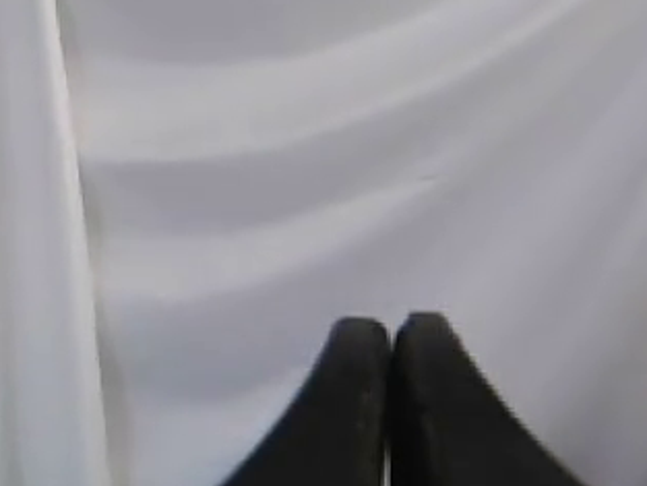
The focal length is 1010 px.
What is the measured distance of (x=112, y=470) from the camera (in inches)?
35.24

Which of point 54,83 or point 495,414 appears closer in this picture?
point 495,414

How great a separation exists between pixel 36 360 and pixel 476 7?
470 millimetres

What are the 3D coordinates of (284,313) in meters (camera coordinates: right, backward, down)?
(-0.033, -0.879, 0.059)

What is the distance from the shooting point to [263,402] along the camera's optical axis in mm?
891

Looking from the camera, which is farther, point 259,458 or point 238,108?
point 238,108

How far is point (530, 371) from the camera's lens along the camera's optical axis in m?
0.868

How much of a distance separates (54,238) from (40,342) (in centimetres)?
8.7

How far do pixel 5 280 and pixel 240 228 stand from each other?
19.3 cm

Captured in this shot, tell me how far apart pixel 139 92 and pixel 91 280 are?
16.3 cm

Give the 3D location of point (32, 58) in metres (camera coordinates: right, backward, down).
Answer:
(-0.235, -0.832, -0.150)

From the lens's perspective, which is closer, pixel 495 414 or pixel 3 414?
pixel 495 414

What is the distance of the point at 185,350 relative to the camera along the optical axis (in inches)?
35.00

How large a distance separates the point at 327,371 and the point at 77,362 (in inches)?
31.24

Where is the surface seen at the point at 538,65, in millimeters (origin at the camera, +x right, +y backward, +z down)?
(183, -849, -151)

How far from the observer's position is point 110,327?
88.2 centimetres

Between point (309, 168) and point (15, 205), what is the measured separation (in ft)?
0.789

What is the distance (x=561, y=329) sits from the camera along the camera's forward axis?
0.865m

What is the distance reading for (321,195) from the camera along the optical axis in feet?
2.856

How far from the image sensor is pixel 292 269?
0.872m

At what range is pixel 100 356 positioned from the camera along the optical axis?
886 millimetres
